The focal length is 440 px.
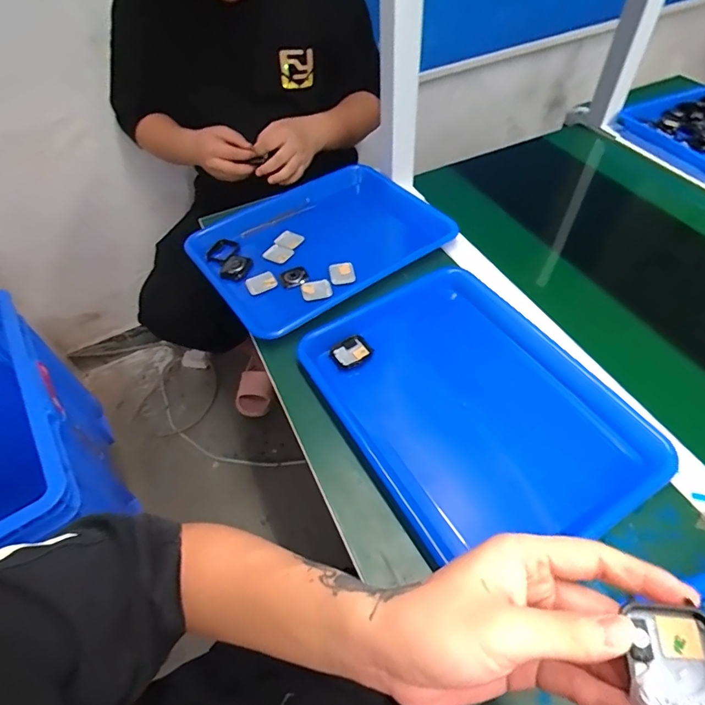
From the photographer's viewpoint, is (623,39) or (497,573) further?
(623,39)

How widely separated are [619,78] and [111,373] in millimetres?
1489

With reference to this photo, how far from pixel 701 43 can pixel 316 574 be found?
2.158 metres

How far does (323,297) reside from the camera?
58.3 centimetres

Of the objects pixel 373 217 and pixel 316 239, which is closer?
pixel 316 239

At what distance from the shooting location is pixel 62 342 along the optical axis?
1.321 metres

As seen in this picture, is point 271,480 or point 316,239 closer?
point 316,239

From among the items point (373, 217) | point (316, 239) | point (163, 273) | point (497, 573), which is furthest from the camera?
point (163, 273)

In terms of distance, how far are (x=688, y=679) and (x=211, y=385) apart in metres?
1.285

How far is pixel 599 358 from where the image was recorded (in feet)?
4.208

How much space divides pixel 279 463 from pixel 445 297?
2.649 feet

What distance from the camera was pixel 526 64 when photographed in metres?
1.319

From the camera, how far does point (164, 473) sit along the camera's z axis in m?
1.223

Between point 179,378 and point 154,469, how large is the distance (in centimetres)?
28.2

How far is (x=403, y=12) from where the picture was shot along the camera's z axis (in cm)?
52.5

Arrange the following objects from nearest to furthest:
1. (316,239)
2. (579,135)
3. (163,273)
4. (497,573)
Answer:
1. (497,573)
2. (316,239)
3. (579,135)
4. (163,273)

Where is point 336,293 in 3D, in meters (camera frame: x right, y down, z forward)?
(-0.020, -0.077, 0.575)

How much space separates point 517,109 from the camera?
146.1cm

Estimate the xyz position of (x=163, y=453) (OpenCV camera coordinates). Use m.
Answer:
(-0.538, 0.288, 1.257)

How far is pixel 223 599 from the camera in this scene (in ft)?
0.983

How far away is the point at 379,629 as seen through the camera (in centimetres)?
22.4

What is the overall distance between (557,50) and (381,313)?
1.301 metres

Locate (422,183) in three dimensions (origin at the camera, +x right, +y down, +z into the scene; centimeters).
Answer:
(12.5, -30.3, 79.1)
